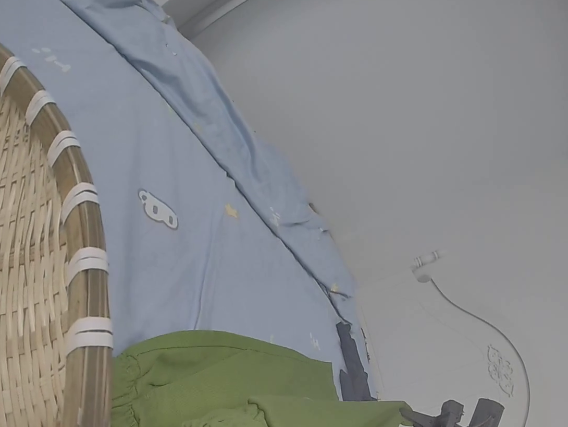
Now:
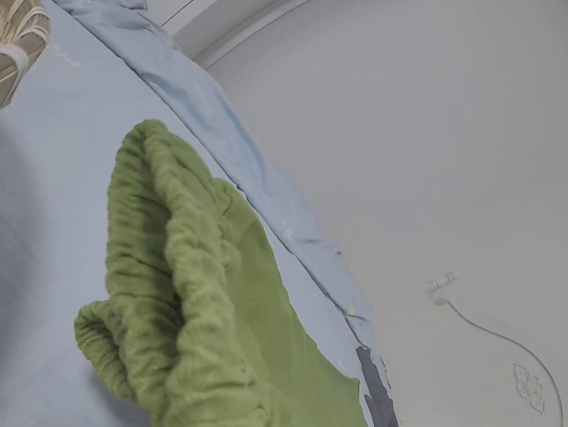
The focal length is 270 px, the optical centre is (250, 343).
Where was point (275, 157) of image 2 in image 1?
[267, 123]
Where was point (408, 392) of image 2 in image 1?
[385, 363]
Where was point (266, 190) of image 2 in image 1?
[255, 175]
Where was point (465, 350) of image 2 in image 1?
[442, 327]
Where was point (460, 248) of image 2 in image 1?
[448, 226]
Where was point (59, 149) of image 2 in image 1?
hidden
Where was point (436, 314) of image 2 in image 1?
[418, 290]
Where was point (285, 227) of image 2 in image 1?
[273, 213]
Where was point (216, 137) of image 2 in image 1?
[207, 123]
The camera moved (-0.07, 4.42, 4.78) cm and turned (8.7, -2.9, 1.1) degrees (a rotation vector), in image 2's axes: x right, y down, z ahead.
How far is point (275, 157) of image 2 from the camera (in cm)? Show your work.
In image 1: (267, 123)
Lens distortion: too large to triangulate
Depth by eye: about 128.3 cm
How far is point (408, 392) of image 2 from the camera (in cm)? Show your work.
In image 1: (385, 363)
Lens distortion: too large to triangulate
Depth by eye: about 107.0 cm
